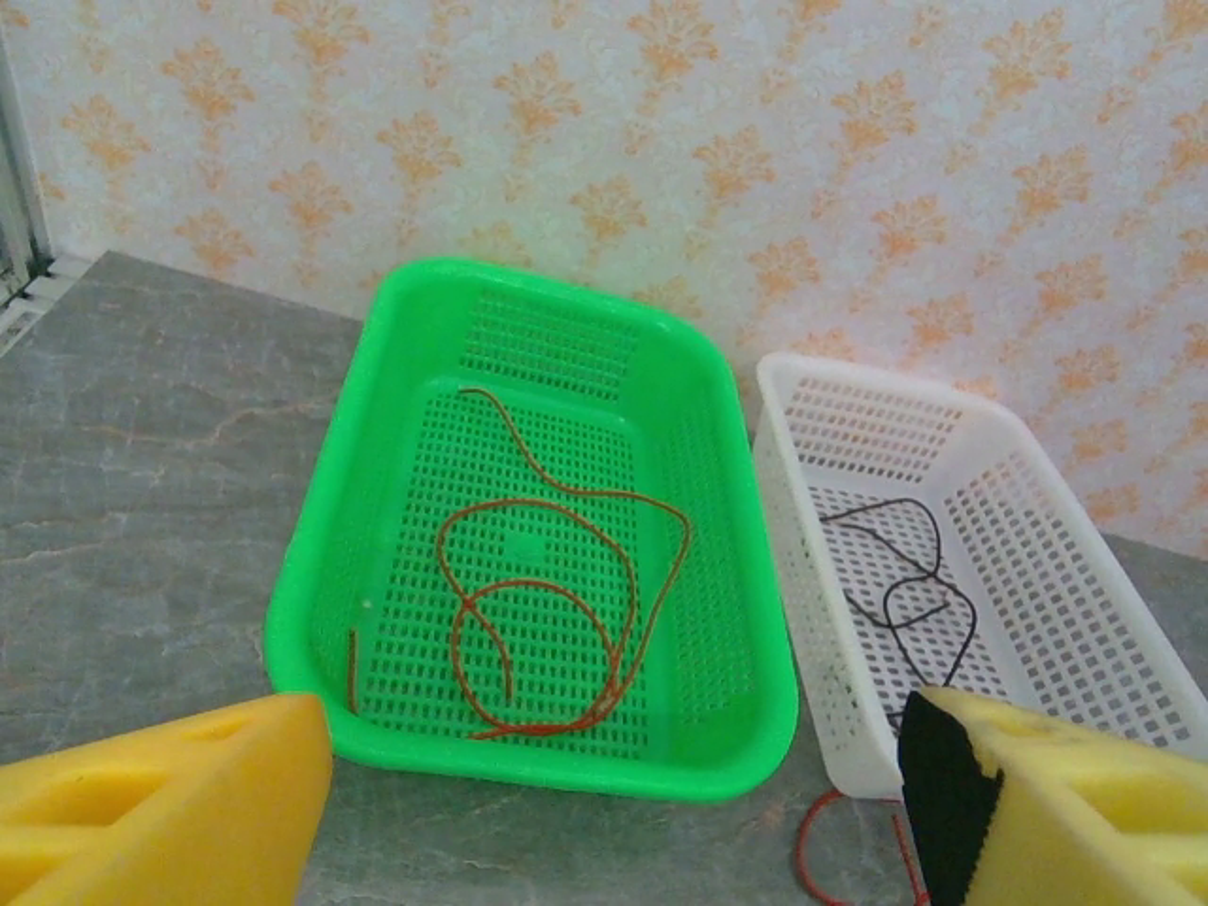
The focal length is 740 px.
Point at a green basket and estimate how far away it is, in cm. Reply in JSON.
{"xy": [548, 759], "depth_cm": 32.5}
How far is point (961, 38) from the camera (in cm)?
45.5
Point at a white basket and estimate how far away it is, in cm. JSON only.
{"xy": [806, 623], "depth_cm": 49.0}
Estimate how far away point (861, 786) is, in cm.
43.9
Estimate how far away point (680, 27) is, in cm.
46.0
